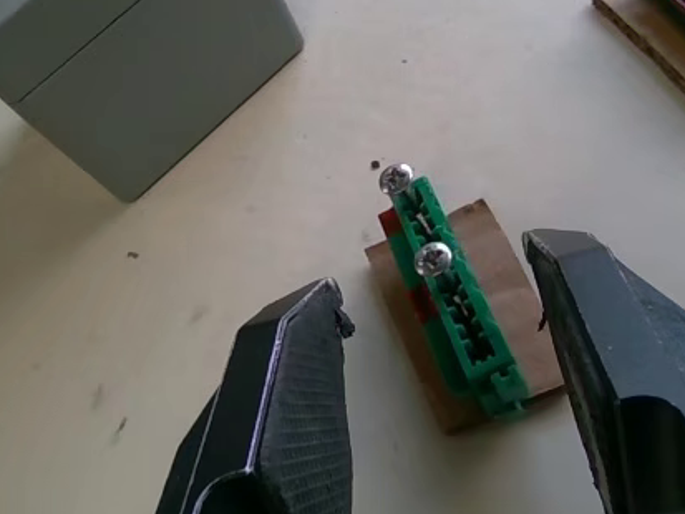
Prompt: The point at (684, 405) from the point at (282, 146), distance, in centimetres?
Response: ~12.9 cm.

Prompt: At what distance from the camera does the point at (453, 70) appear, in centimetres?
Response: ~16.3 cm.

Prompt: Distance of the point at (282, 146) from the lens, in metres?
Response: ~0.170 m.

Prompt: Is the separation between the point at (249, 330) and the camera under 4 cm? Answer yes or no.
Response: No.

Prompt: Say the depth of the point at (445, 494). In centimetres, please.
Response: ~11.2 cm.

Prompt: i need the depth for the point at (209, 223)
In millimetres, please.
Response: ~172 mm.

